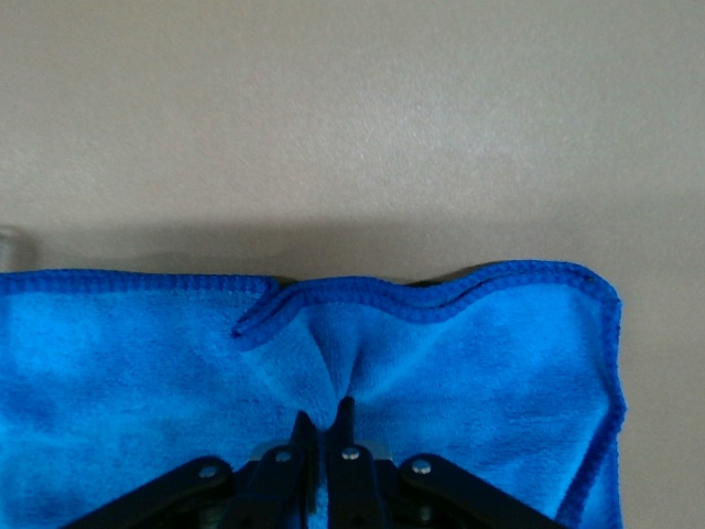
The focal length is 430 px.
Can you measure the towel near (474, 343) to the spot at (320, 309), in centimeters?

They're about 5.5 centimeters apart.

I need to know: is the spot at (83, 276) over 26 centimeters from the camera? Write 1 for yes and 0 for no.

0

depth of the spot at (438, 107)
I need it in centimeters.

It's 14.2 centimeters away.

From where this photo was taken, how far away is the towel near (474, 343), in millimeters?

149 millimeters from the camera.

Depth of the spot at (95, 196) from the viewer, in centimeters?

The camera is 14.5 centimeters from the spot at (95, 196).

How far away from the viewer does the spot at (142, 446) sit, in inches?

That's 5.8 inches.

